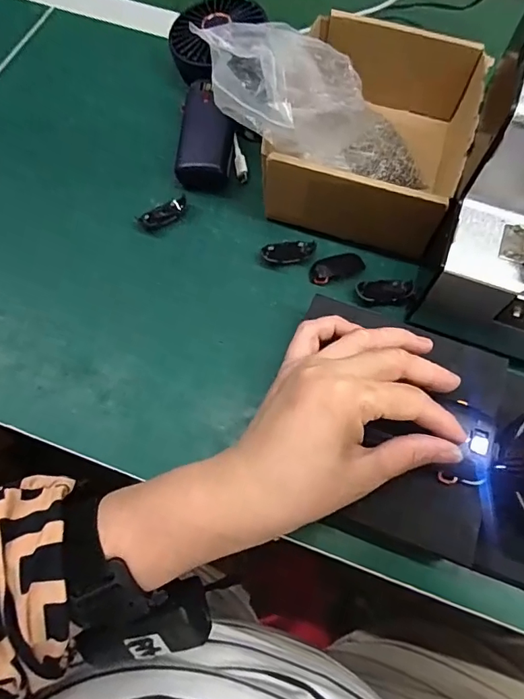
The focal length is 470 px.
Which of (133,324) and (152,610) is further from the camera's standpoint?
(133,324)

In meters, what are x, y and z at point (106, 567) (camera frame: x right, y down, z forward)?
(-0.076, 0.107, 0.232)

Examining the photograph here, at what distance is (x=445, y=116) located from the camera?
431mm

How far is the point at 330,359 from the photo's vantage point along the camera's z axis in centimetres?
25.8

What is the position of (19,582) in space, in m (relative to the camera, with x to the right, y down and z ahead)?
(-0.113, 0.109, 0.222)

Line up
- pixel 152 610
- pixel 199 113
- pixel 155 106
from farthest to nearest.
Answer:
pixel 155 106 > pixel 199 113 > pixel 152 610

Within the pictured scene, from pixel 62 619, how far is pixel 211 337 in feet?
0.631

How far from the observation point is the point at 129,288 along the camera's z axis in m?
0.357

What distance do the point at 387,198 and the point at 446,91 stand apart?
157 millimetres

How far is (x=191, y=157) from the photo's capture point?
0.392 metres

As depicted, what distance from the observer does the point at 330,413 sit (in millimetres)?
225

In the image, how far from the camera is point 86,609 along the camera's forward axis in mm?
232

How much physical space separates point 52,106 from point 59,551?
1.307 feet

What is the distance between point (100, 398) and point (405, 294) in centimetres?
23.4

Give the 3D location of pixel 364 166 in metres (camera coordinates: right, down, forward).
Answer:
(0.083, -0.149, 0.387)

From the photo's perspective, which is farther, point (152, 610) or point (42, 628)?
point (152, 610)

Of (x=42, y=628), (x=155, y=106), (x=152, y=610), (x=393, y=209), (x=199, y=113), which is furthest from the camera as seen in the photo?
(x=155, y=106)

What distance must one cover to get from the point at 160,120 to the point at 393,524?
15.35 inches

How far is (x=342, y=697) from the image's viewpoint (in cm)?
35.4

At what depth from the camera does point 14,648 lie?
0.224 meters

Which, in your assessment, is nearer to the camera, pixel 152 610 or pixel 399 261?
pixel 152 610

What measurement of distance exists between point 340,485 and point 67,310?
0.234m

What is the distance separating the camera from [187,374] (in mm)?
338
